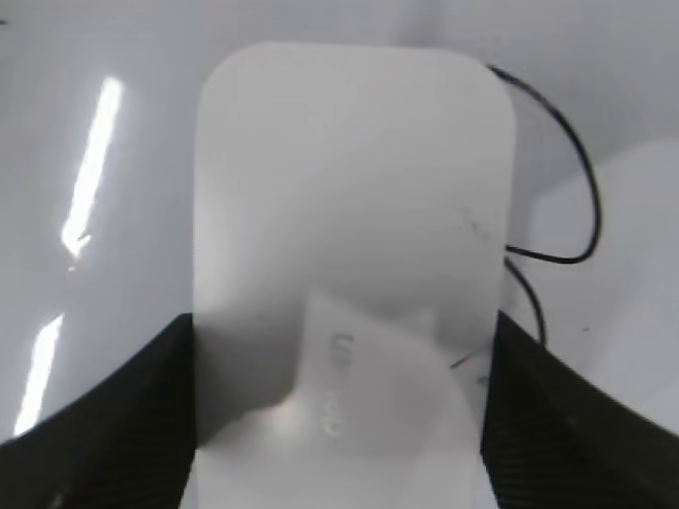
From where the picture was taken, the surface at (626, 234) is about 0.154 m away.
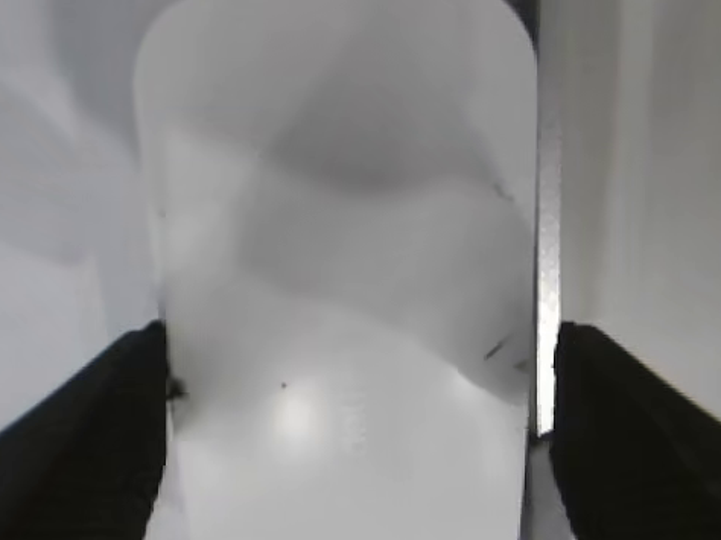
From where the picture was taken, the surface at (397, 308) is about 0.116 m away.
